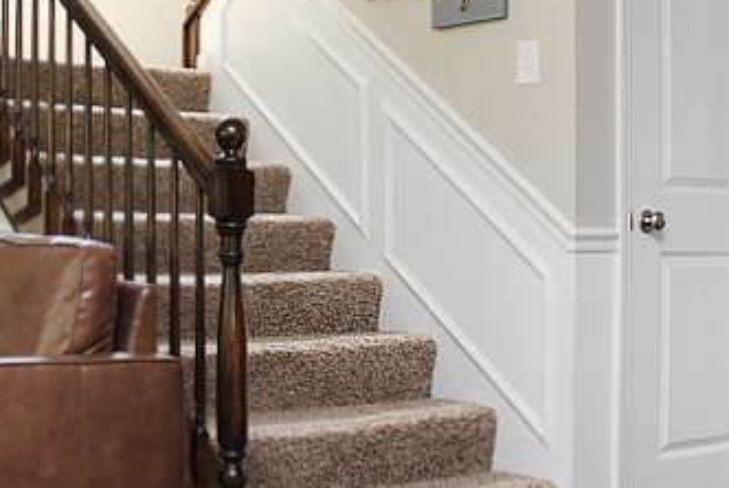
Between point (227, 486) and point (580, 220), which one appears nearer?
point (227, 486)

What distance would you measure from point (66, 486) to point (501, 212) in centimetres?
156

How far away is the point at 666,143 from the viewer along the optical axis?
3.84 metres

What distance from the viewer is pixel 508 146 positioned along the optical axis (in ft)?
12.2

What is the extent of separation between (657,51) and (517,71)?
16.7 inches

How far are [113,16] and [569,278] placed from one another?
10.8 feet

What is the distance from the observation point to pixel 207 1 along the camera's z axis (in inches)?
198

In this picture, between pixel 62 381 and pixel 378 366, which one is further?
pixel 378 366

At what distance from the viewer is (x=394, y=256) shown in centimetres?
409

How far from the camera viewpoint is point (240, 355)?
2863 millimetres

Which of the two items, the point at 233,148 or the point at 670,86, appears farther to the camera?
the point at 670,86

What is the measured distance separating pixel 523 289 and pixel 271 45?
1506mm

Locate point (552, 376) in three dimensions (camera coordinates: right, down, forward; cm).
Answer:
(49, 35, 359)

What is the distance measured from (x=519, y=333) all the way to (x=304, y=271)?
83 centimetres

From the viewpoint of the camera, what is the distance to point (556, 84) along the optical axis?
358 centimetres

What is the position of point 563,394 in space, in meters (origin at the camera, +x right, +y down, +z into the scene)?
(0.52, 0.39, 3.56)

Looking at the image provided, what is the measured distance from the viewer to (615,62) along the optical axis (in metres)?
3.66

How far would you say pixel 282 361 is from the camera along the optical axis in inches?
142

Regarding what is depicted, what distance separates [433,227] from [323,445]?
873 millimetres

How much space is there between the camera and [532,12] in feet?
11.9

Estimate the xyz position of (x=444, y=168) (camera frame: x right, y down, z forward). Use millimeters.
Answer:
(232, -222, 3880)
